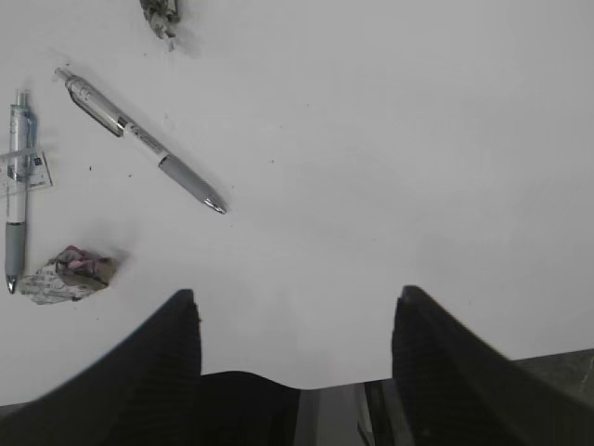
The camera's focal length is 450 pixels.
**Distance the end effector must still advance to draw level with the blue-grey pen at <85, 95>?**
8.6 in.

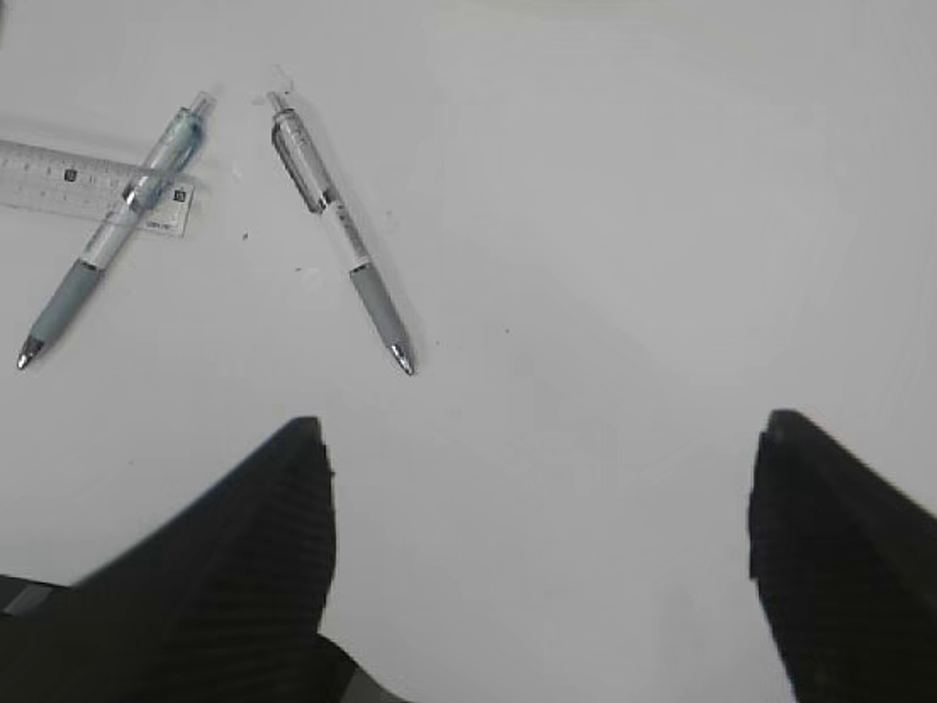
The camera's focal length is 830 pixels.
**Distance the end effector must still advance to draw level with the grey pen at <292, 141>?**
11.3 in.

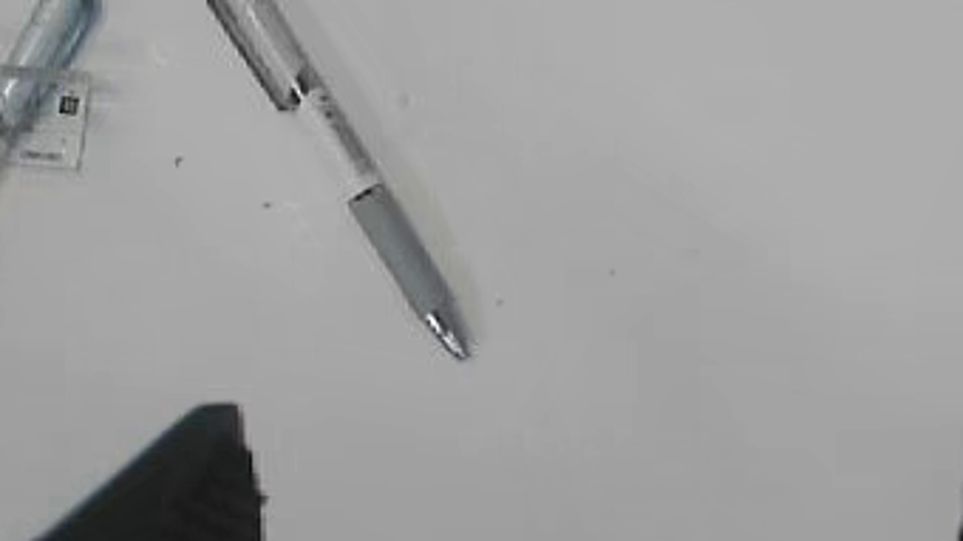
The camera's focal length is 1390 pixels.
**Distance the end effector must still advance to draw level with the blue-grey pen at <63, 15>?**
11.6 in.

